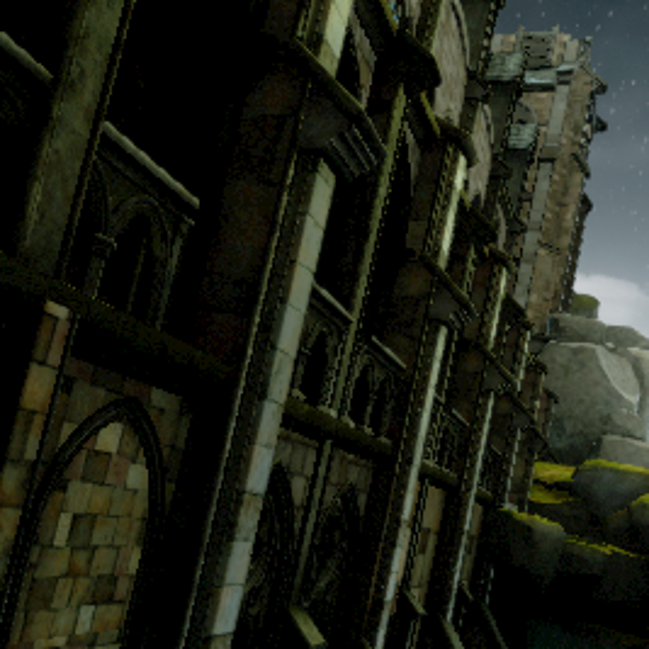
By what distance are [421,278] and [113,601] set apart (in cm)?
837

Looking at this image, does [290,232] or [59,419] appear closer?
[59,419]

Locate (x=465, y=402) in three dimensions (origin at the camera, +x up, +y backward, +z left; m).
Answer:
(-1.88, -18.50, -3.18)

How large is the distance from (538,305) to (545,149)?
8.10m

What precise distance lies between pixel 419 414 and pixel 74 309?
8532 millimetres

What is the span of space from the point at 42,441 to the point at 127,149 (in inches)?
88.0

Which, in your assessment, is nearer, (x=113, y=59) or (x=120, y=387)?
(x=113, y=59)

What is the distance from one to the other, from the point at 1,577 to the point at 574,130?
42672mm

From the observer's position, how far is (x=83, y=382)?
5.53 metres

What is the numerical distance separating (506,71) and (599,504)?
57.8ft

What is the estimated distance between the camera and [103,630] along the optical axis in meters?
6.08

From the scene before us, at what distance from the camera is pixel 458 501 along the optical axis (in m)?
17.9

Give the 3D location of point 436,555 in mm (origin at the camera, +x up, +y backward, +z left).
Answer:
(-5298, -17679, -2462)

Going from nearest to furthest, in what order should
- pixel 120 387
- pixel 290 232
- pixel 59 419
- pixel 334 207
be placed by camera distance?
1. pixel 59 419
2. pixel 120 387
3. pixel 290 232
4. pixel 334 207

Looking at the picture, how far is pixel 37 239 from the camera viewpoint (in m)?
4.84

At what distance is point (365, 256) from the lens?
10697 millimetres

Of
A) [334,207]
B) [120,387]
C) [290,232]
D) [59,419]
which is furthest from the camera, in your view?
[334,207]

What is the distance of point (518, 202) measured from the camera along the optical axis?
39.1 m

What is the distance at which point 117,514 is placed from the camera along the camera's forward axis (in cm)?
612

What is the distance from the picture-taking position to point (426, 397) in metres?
12.9

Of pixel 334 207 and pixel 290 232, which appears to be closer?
pixel 290 232

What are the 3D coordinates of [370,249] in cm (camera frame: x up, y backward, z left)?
(98, -1084, -57)

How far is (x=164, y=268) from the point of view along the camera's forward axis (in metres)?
6.50
